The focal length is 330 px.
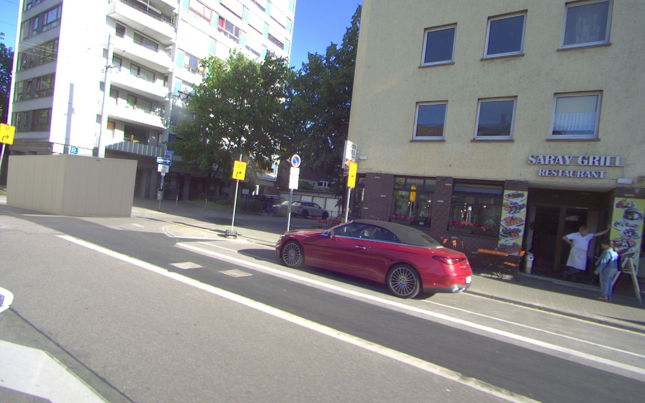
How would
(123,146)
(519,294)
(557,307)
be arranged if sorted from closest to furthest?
1. (557,307)
2. (519,294)
3. (123,146)

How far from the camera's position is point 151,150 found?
1212 inches

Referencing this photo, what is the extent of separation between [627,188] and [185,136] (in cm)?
2964

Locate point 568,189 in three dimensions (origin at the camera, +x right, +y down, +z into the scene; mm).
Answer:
(8239, -687, 11149)

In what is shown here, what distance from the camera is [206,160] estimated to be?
87.1 feet

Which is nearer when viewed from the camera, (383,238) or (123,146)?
(383,238)

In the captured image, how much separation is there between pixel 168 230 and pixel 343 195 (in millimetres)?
10432

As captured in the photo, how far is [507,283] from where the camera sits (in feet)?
30.5

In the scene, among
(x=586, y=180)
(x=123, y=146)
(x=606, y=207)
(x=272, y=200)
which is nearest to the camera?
(x=586, y=180)

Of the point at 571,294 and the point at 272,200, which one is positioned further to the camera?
the point at 272,200

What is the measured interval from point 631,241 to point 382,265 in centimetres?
760

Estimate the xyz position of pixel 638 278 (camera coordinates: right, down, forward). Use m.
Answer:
(8.21, 1.72, 8.65)

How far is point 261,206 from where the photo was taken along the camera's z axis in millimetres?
27501

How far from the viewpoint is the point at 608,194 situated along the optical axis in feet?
35.0

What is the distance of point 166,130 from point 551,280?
3317 cm

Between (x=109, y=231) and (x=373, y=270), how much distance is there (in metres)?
8.27

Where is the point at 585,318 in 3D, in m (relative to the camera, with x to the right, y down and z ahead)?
(5.46, 2.16, 6.93)

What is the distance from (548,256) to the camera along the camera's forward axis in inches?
540

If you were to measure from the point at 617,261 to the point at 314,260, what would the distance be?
25.1ft

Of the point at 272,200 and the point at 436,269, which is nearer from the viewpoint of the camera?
the point at 436,269

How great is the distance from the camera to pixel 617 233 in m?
9.30

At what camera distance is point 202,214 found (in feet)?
71.5

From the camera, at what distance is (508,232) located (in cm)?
1073
